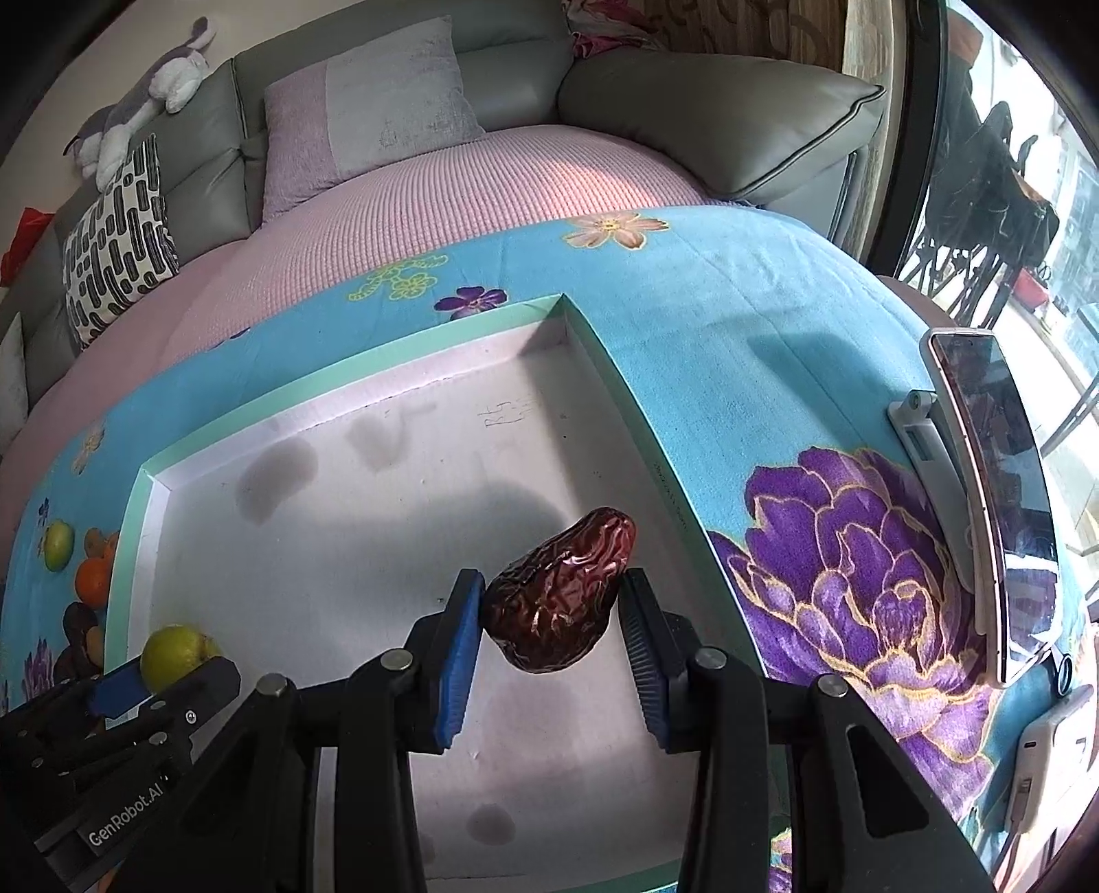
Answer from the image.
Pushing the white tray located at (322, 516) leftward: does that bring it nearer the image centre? no
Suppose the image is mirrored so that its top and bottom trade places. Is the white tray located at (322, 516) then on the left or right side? left
